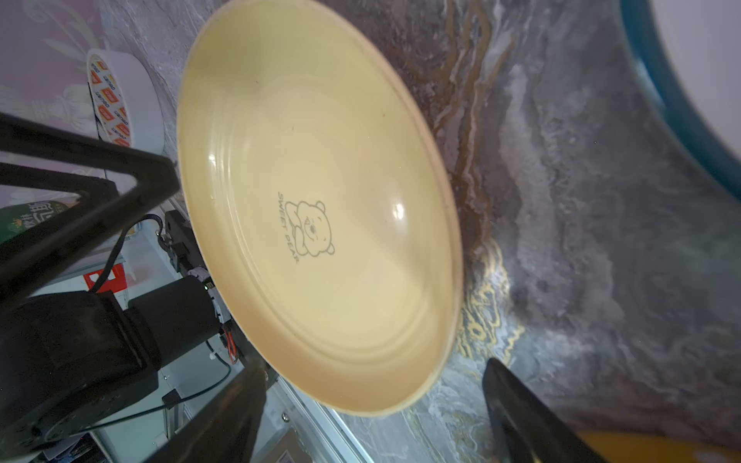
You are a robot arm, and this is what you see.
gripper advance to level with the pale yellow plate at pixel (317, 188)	77 millimetres
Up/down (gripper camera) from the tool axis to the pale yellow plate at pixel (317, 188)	Up
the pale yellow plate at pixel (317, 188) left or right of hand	Left
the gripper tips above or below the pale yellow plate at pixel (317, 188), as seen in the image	Below
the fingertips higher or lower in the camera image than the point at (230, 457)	Higher
